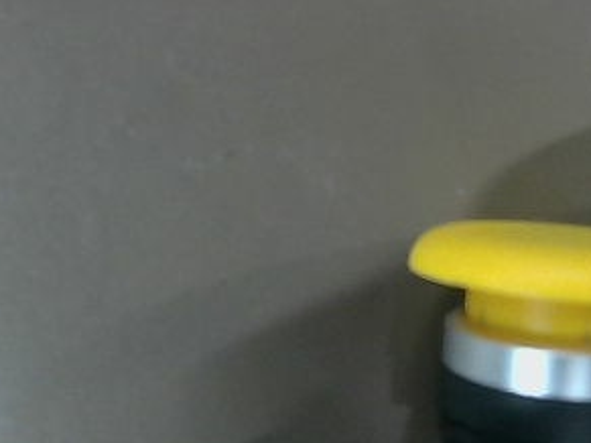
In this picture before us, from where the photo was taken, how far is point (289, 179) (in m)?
0.142

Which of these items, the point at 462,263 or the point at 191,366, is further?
the point at 191,366

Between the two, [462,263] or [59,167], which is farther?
[59,167]

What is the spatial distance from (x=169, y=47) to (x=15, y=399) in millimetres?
59

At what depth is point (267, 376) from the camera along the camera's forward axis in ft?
0.479

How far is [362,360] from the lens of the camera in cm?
14.5

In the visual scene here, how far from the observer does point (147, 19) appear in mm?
139

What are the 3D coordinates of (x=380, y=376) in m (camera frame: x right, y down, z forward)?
(0.013, 0.024, 0.145)

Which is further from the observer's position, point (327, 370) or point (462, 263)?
point (327, 370)

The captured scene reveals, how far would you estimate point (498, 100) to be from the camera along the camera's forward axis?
139mm

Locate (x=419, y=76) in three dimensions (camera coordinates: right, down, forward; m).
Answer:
(0.018, -0.022, 0.139)

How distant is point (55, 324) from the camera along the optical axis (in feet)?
0.480

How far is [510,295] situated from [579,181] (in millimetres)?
32

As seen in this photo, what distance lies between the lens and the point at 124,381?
14.7cm

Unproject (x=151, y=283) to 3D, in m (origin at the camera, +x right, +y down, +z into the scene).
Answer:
(-0.022, 0.009, 0.145)

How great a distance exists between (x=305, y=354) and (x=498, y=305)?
0.037 m

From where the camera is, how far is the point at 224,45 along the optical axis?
139 millimetres

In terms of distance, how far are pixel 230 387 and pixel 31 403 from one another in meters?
0.030

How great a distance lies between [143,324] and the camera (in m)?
0.146

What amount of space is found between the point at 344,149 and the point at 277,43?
18 mm
